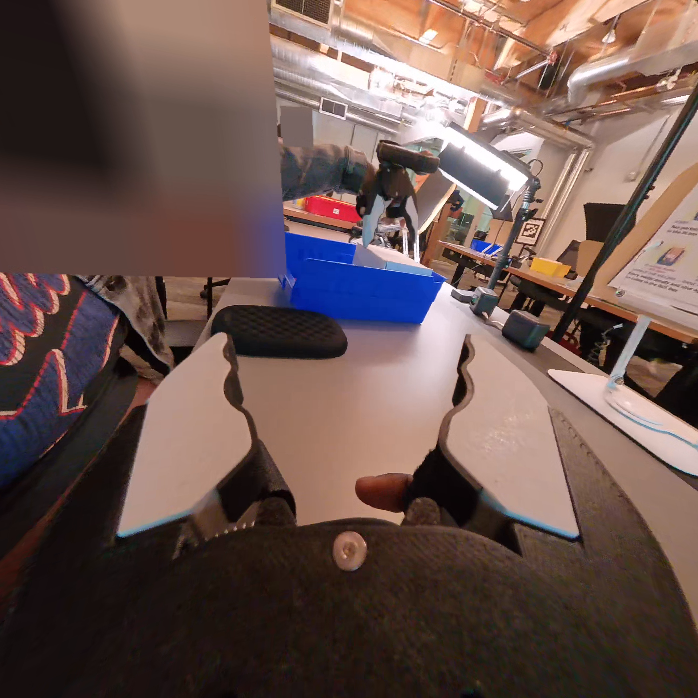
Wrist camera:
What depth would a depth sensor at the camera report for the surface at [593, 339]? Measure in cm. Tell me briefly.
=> It's 184.4 cm away.
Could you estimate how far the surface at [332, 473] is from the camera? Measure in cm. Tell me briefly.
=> The depth is 24.0 cm.
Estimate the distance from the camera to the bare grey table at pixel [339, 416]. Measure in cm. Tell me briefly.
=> The depth is 30.4 cm.
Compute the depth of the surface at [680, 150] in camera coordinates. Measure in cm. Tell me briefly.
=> Roughly 371.2 cm.
